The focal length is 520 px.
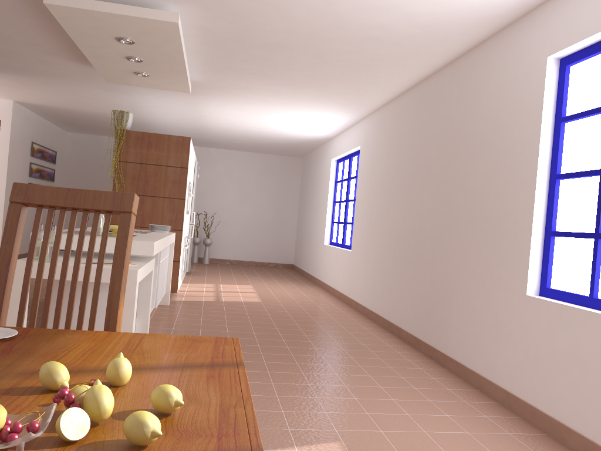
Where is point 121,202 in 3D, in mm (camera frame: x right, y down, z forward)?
(-480, -60, 1392)

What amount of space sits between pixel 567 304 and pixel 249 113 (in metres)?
5.38

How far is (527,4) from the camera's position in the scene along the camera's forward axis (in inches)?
127

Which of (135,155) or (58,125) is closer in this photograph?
(135,155)

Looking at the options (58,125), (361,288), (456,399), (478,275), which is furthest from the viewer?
(58,125)

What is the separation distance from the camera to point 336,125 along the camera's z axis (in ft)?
25.1

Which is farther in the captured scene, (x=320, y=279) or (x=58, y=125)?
(x=58, y=125)

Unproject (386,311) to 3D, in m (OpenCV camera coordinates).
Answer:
(0.91, 0.91, 5.49)

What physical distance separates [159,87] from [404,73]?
2.63m

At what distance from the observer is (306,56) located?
15.1ft

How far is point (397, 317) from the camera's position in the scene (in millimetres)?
5173

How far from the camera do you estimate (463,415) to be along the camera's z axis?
2997 millimetres

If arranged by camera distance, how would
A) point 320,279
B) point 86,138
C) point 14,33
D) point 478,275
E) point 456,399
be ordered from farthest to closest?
1. point 86,138
2. point 320,279
3. point 14,33
4. point 478,275
5. point 456,399

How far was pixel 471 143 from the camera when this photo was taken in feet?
13.0

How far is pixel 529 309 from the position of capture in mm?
3085

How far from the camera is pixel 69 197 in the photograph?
4.59ft

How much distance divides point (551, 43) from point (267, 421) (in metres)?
2.70

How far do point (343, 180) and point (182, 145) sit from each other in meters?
2.72

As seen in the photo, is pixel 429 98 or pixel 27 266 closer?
pixel 27 266

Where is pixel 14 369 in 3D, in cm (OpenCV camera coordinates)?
(-47, 24, 85)

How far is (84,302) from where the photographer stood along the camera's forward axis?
136 cm

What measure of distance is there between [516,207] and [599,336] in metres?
1.02

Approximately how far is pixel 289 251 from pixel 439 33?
26.9ft
